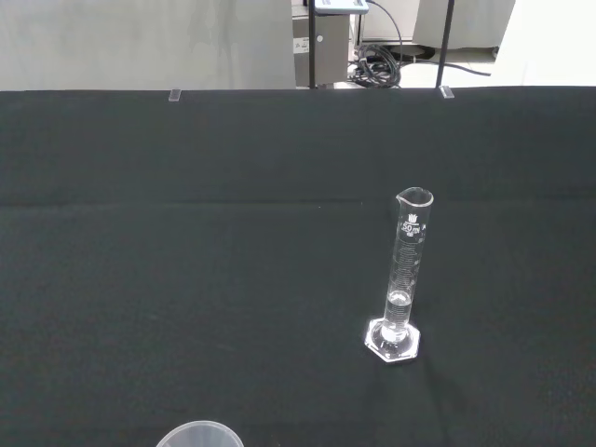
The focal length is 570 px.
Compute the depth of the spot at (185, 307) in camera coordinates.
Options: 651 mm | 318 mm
651 mm
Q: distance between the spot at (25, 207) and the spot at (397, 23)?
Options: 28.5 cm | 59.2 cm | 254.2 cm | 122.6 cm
254.2 cm
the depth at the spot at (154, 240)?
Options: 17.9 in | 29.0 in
29.0 in
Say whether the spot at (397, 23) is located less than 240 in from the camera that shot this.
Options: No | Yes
Yes
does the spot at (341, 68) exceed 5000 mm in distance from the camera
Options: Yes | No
No
